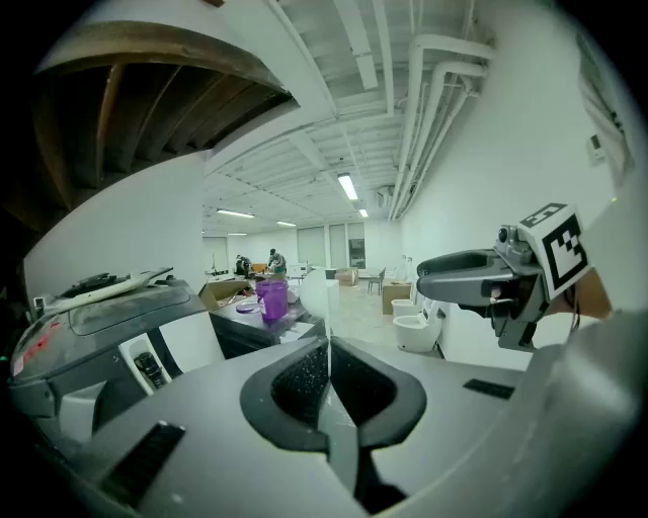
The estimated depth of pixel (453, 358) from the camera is 4.1ft.
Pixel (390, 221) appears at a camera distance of 16.2ft.
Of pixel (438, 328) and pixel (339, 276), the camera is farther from pixel (339, 276).
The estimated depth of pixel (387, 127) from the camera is 4.7ft.
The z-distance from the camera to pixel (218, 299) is 4.2ft.
